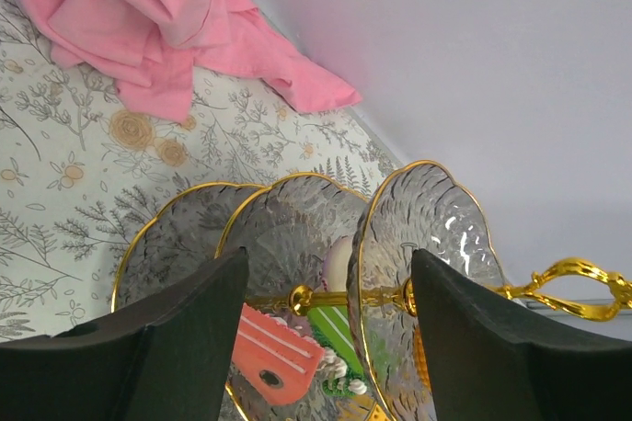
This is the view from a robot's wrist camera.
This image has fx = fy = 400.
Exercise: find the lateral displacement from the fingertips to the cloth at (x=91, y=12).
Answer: 7.3 in to the left
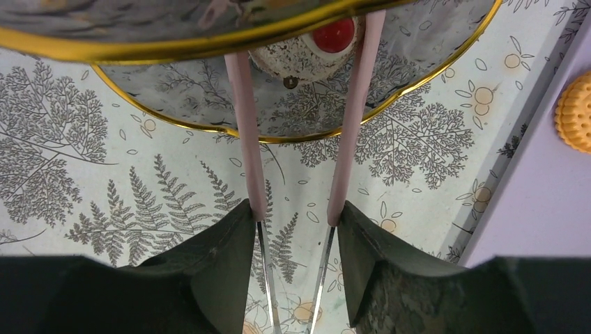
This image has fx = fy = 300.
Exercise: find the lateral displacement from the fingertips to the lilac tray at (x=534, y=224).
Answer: 5.8 in to the right
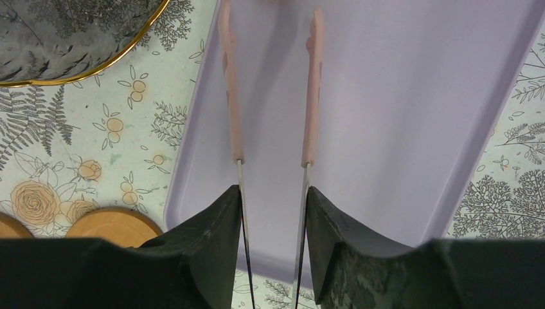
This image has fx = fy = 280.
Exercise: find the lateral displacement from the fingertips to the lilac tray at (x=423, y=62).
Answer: 4.4 in to the right
